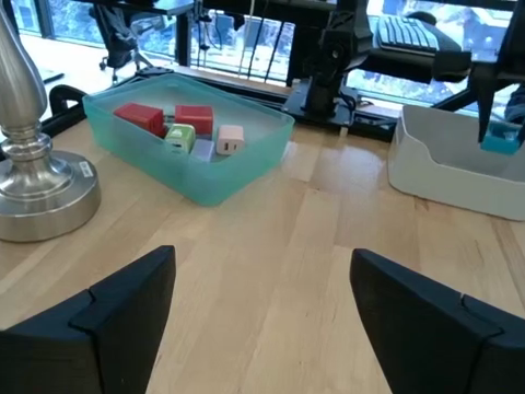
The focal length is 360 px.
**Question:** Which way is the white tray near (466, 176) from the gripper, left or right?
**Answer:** My answer: right.

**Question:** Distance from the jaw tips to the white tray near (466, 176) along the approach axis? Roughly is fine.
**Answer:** 332 mm in the pointing direction.

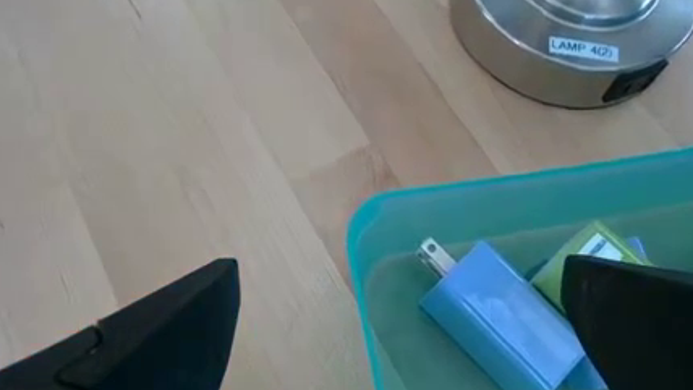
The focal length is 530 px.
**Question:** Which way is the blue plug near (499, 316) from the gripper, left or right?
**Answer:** My answer: right.

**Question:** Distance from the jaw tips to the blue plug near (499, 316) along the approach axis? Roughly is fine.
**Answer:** 69 mm in the pointing direction.

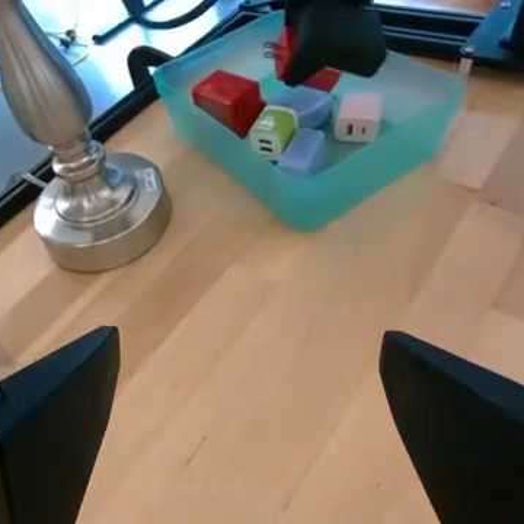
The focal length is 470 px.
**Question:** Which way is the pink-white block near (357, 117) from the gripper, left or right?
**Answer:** My answer: right.

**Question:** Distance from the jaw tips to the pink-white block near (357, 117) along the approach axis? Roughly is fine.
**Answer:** 378 mm in the pointing direction.

